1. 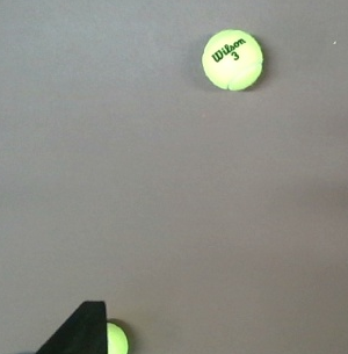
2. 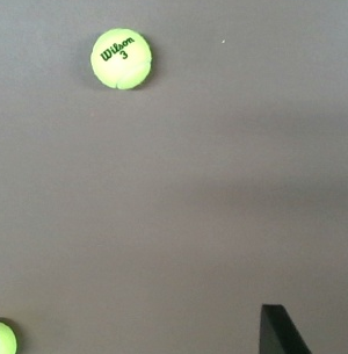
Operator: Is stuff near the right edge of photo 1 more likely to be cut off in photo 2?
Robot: no
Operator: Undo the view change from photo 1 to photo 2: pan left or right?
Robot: left
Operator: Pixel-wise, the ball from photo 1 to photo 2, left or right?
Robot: left
